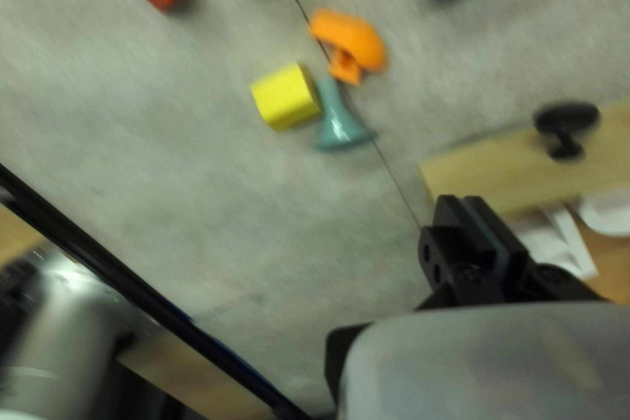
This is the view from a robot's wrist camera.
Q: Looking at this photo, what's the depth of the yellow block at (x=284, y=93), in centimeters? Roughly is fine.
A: It's about 30 centimetres away.
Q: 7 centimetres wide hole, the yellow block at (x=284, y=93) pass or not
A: yep
